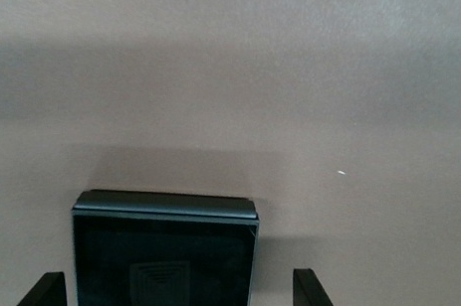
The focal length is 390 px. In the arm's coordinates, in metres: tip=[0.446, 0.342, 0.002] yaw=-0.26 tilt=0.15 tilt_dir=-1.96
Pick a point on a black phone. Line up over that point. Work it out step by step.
Black phone: pixel (164, 279)
Where the gripper would land: (180, 277)
Error right in the image ≈ -0.004 m
Error up in the image ≈ 0.007 m
Image right, in the arm's axes = (cos(yaw), sin(yaw)) = (cos(-0.26), sin(-0.26)) = (0.966, -0.257)
Image up, in the arm's axes = (-sin(yaw), cos(yaw)) = (0.257, 0.966)
Move = error right × image right + error up × image up = -0.004 × (0.966, -0.257) + 0.007 × (0.257, 0.966) = (-0.002, 0.008) m
Goal = tip + move = (0.446, 0.342) + (-0.002, 0.008) = (0.444, 0.350) m
Distance to move = √((-0.002)² + 0.008²) = 0.008 m
Lined up already (within 0.02 m)? 0.008 < 0.02, so yes
